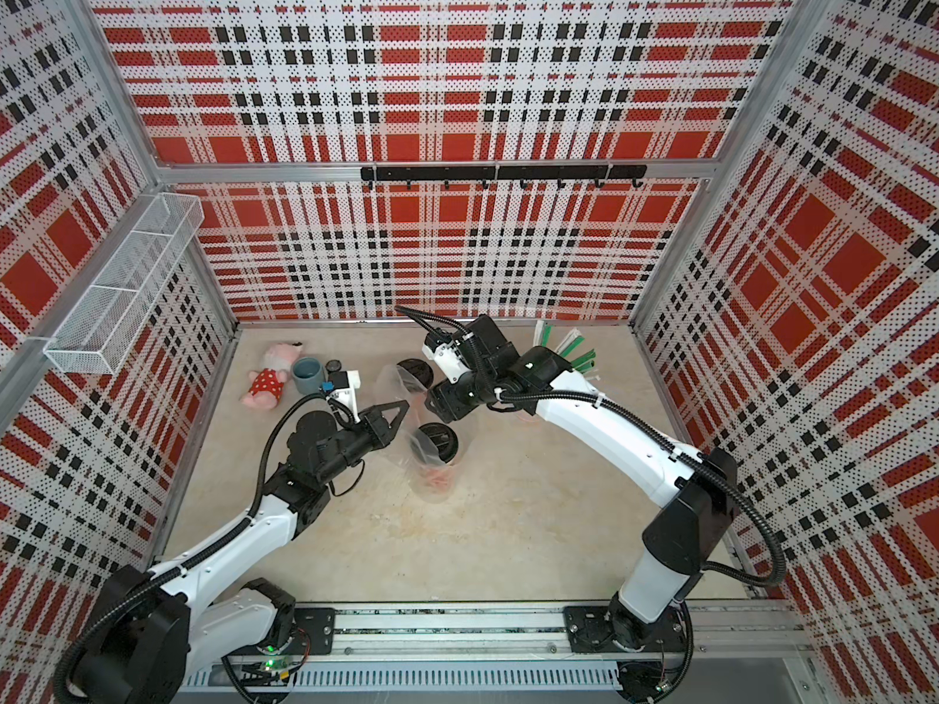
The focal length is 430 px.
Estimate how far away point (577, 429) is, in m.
0.523
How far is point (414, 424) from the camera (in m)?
0.824
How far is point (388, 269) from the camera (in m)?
1.160
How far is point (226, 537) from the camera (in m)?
0.507
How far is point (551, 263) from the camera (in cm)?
114.7
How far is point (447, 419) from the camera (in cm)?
72.1
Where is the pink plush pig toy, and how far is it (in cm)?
(265, 390), 100.9 cm
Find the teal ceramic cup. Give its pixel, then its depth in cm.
(306, 369), 105.7 cm
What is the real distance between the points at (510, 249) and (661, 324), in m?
0.469
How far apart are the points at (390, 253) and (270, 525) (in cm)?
76.0
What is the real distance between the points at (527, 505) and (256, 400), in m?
0.648
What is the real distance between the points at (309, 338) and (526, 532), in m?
0.754
